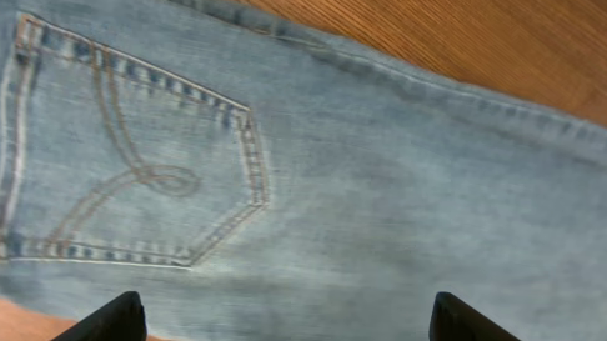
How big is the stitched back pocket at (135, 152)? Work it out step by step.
Physical span ≈ 16.1 cm
Edges: (2, 137), (263, 168)
Apparent span = √((263 - 2)² + (168 - 137)²) = 263 px
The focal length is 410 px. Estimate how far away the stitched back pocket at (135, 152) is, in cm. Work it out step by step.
Depth = focal length · physical span / apparent span = 410 · 16.1 / 263 = 25.1 cm
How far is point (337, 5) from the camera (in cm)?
25.9
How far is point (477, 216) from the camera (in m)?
0.303
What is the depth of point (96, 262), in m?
0.267
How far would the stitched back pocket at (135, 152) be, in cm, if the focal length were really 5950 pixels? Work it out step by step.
Depth = focal length · physical span / apparent span = 5950 · 16.1 / 263 = 364.2 cm
